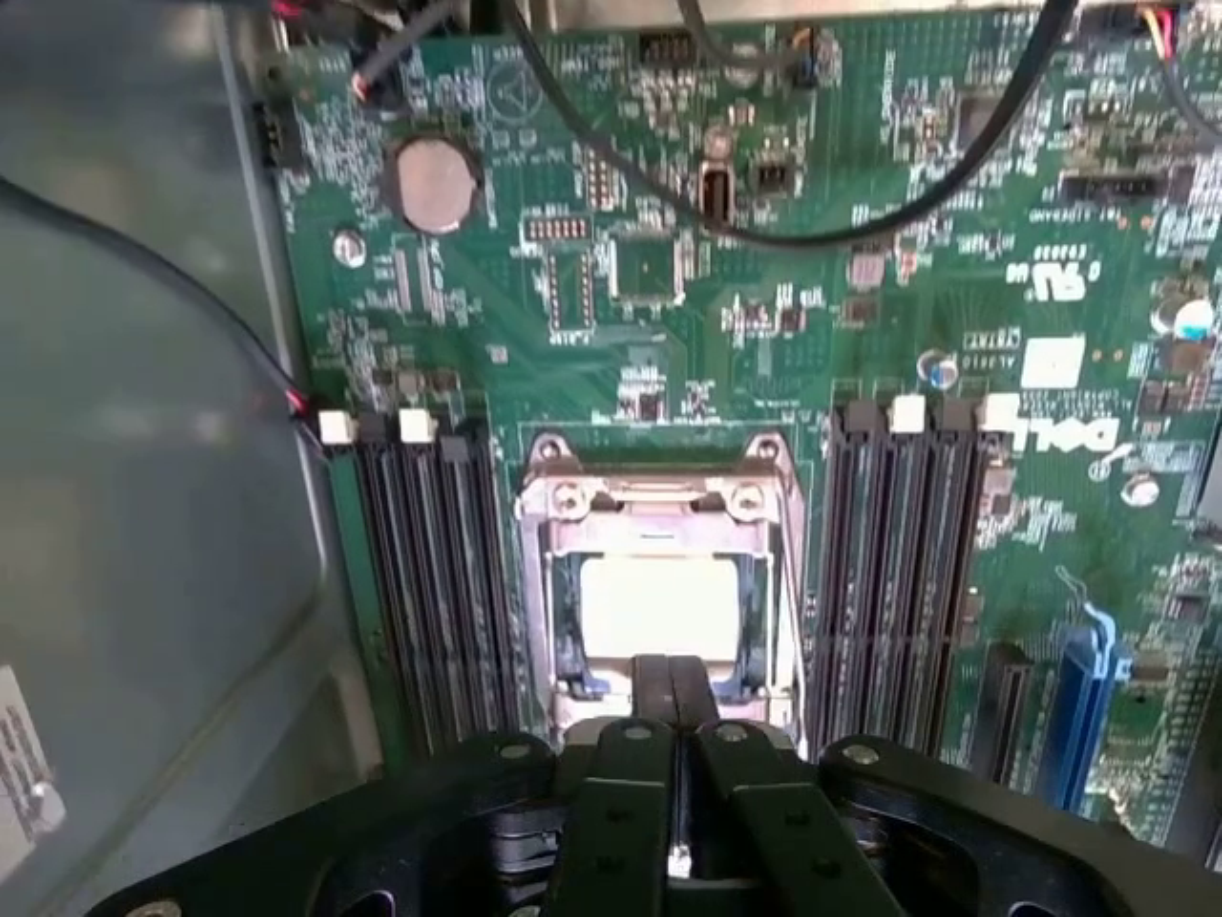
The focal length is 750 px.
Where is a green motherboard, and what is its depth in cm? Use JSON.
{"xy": [629, 251], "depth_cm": 18.0}
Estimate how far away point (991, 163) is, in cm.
16.5
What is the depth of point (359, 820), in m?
0.086
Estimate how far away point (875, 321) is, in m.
0.180
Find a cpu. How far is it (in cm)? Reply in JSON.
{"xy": [657, 600], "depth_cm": 20.5}
